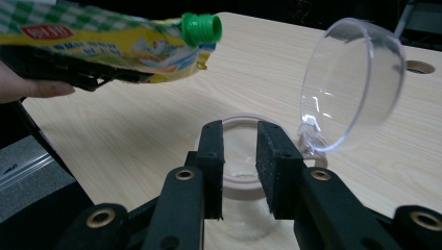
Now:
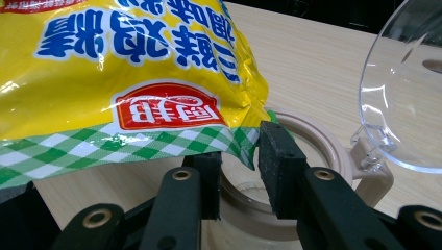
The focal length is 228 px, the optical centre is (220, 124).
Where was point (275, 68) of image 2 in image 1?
[267, 74]
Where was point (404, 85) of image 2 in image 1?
[329, 95]
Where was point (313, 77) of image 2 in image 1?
[299, 82]
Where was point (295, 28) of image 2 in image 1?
[289, 36]
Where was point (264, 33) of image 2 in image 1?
[260, 42]
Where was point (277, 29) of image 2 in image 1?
[273, 37]
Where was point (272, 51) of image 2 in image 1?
[266, 59]
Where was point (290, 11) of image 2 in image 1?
[295, 13]
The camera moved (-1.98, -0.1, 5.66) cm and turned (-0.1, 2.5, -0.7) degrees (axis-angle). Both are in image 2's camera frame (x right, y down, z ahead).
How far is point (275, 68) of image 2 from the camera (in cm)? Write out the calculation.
Match in image 1: (267, 74)
Lens distortion: small
Corrected for the turn = (267, 74) rotated by (0.1, -2.5, 0.7) degrees = (257, 74)
Disparity in x = 257 - 275 = -18 px
Pixels from centre = 257 - 220 = 37 px
Depth = (focal length × move right - pixels from centre × move ahead) / disparity = (228 × (-1.98) - 37 × 5.66) / (-18) = (-451.44 - 209.42) / (-18) = -660.86 / (-18) = 36.7 cm
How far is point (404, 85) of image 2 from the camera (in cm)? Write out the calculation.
Match in image 1: (329, 95)
Lens distortion: small
Corrected for the turn = (329, 95) rotated by (0.1, -2.5, 0.7) degrees = (317, 96)
Disparity in x = 317 - 404 = -87 px
Pixels from centre = 317 - 220 = 97 px
Depth = (focal length × move right - pixels from centre × move ahead) / disparity = (228 × (-1.98) - 97 × 5.66) / (-87) = (-451.44 - 549.02) / (-87) = -1000.46 / (-87) = 11.5 cm
